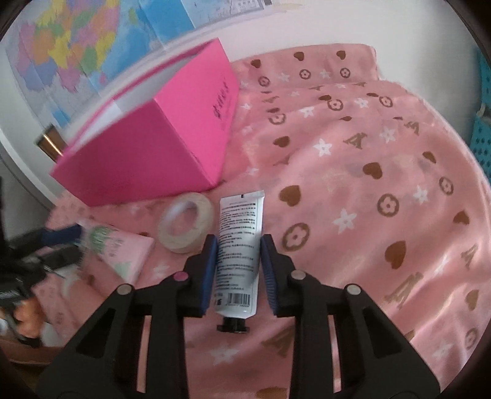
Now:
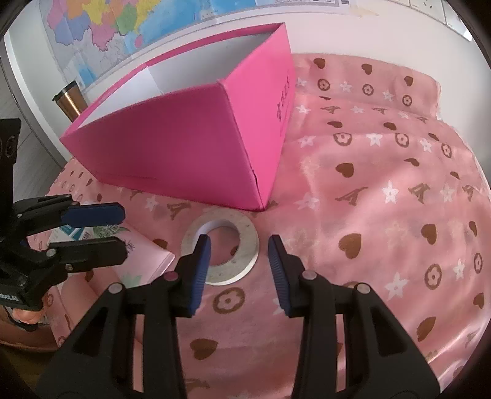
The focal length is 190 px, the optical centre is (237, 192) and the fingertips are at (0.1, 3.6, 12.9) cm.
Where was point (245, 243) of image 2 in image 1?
[201, 212]
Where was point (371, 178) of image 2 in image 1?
[303, 141]
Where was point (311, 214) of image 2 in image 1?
[251, 180]
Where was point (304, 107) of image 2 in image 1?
[248, 104]
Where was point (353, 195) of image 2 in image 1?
[287, 157]
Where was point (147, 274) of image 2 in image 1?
[135, 259]
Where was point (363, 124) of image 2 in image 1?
[298, 103]
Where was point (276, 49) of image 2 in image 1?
[206, 62]
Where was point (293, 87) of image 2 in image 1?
[236, 91]
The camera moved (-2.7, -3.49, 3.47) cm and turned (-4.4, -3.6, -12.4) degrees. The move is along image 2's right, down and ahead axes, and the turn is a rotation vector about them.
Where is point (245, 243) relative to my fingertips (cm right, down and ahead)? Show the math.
Same point in image 1: (201, 212)
Lens distortion: small
With the camera's turn undone = (201, 212) rotated by (4.4, 3.6, 12.4) degrees = (211, 191)
Shift in y = 191 - 243 = -52 px
Pixels from centre = 191 - 192 = -1 px
Depth = (focal length * move down - pixels from centre * move ahead) / shift = (190 * (-3.49) - (-1) * 3.47) / (-52) = (-663.1 - (-3.47)) / (-52) = -659.63 / (-52) = 12.7 cm
Right of the camera = (x - centre x) * depth / focal length = (245 - 237) * 12.7 / 190 = 0.5 cm
Down from the camera = (y - centre y) * depth / focal length = (243 - 192) * 12.7 / 190 = 3.4 cm
Offset = (right, down, depth) - fingertips = (0.5, 3.4, 12.7) - (0.1, 3.6, 12.9) = (0.4, -0.2, -0.2) cm
Is that point where the fingertips would close? yes
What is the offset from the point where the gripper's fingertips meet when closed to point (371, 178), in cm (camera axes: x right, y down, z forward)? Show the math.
Same point in image 1: (303, 141)
Lens distortion: too large to triangulate
Depth ~ 13.2 cm
Right of the camera ~ 11.4 cm
Down from the camera ~ -1.3 cm
Offset = (right, down, depth) - fingertips = (11.4, -1.3, 13.2) - (0.1, 3.6, 12.9) = (11.3, -4.9, 0.3) cm
Is that point where the fingertips would close? no
